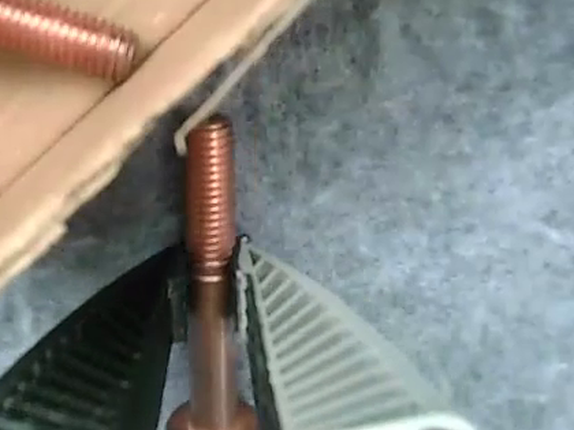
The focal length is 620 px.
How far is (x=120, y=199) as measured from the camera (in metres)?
0.121

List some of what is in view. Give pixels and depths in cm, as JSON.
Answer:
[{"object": "copper bolt", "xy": [208, 239], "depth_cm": 11.5}]

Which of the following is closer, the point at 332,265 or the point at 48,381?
the point at 48,381

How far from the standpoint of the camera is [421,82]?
0.372 ft

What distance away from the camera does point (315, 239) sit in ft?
0.413

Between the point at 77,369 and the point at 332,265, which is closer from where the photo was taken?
the point at 77,369

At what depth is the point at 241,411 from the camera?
0.432 ft

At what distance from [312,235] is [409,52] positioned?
40 mm

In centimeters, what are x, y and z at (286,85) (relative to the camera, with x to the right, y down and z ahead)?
(0.0, -2.4, 11.3)

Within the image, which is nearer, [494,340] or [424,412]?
[424,412]

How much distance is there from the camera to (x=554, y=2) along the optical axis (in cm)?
10.9

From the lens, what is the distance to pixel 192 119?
0.370 feet

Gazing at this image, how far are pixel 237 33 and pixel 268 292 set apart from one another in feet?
0.191

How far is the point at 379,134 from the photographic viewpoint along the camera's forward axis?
0.385ft

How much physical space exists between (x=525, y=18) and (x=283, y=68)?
0.043 metres

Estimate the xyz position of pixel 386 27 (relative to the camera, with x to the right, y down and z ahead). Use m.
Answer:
(0.018, -0.033, 0.109)

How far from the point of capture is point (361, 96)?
11.4cm
